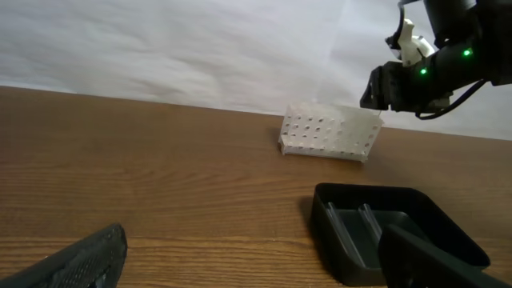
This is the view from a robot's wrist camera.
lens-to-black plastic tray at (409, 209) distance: 396 mm.
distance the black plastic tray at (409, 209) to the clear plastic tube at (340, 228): 131 mm.
